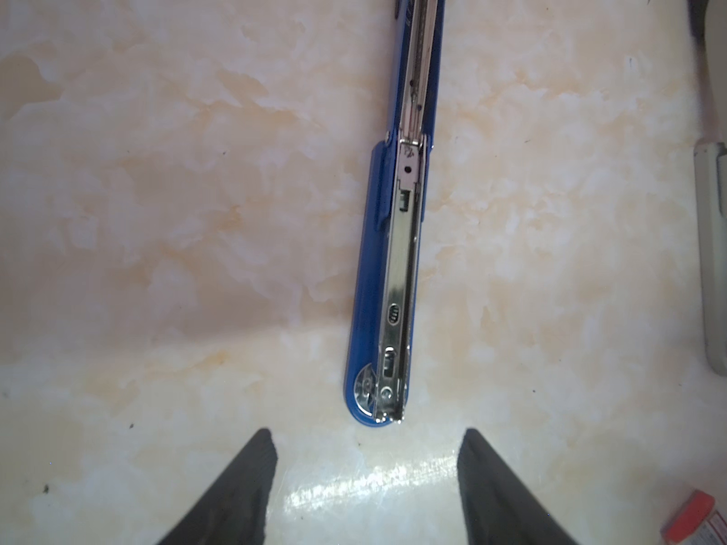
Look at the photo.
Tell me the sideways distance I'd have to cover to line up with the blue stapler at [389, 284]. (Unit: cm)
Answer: About 1.4 cm to the right.
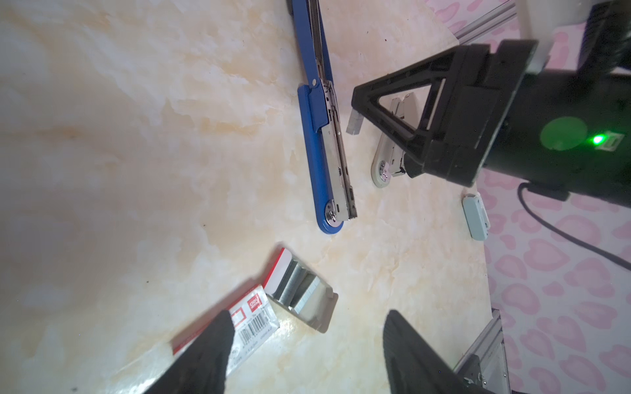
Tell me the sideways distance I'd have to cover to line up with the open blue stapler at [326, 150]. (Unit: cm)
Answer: About 2.3 cm to the right.
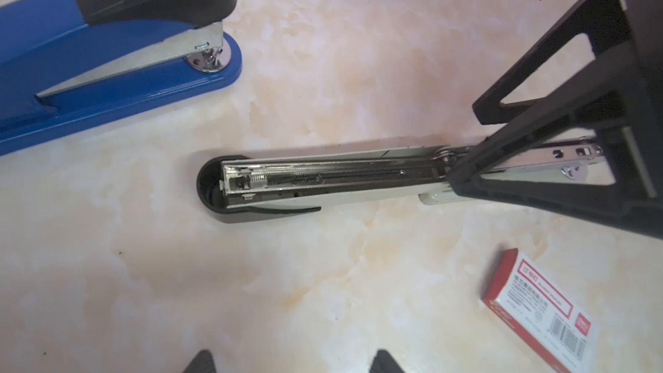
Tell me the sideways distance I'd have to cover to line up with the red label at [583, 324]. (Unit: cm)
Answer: About 18.8 cm to the right.
